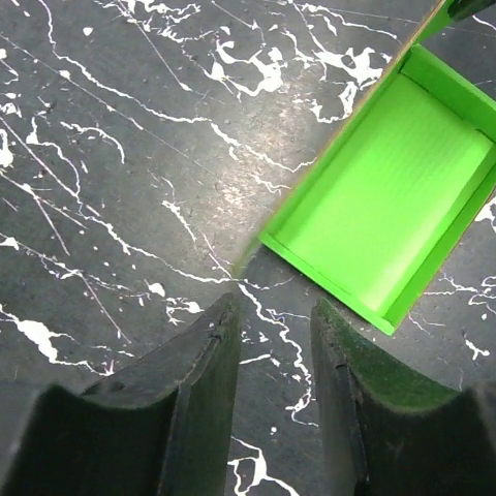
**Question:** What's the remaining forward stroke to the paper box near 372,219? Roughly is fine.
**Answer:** 0.09 metres

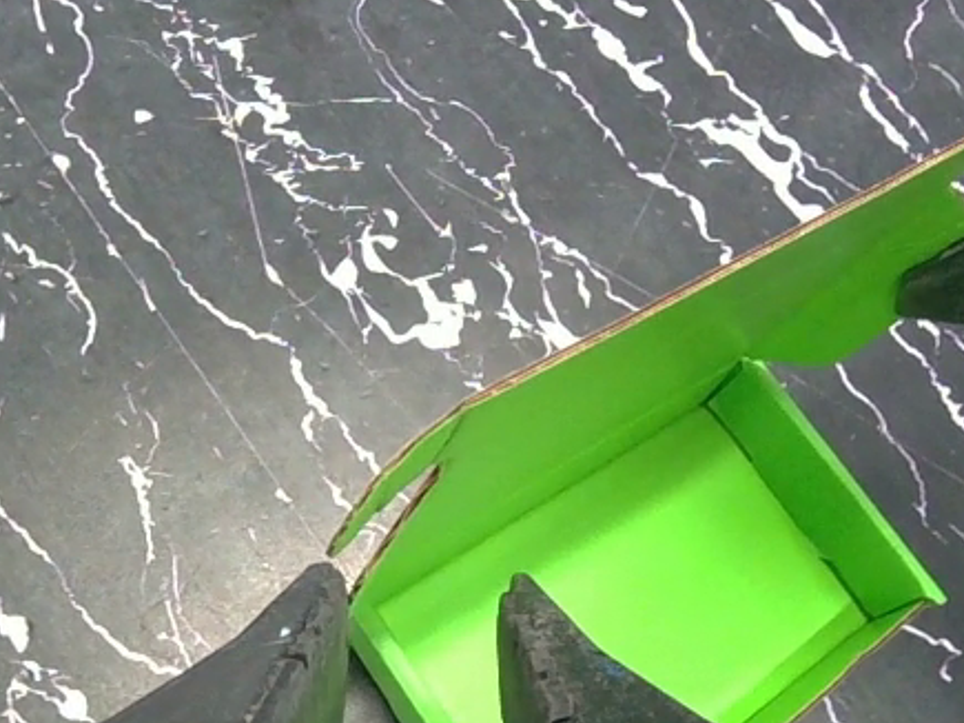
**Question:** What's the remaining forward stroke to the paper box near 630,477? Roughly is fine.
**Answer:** 0.08 metres

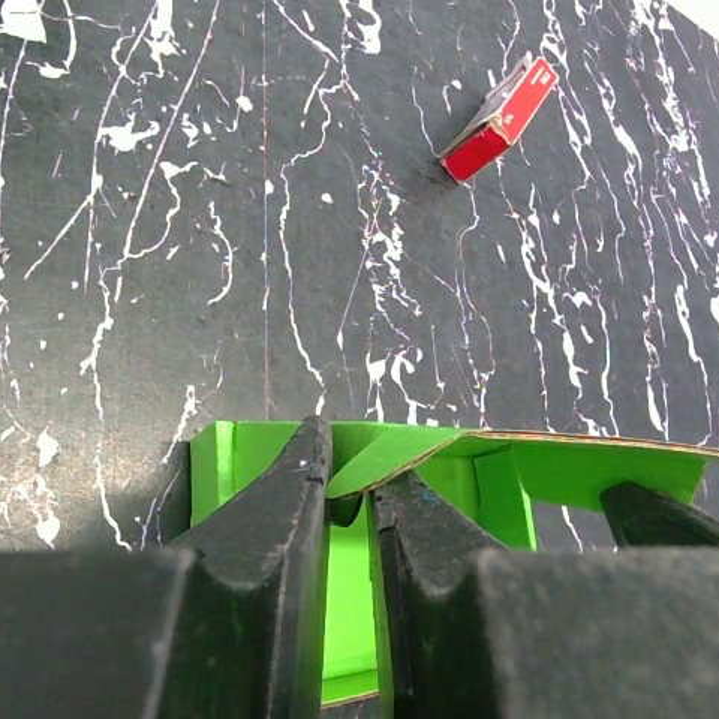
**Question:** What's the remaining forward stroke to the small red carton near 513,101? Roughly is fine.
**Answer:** 0.20 metres

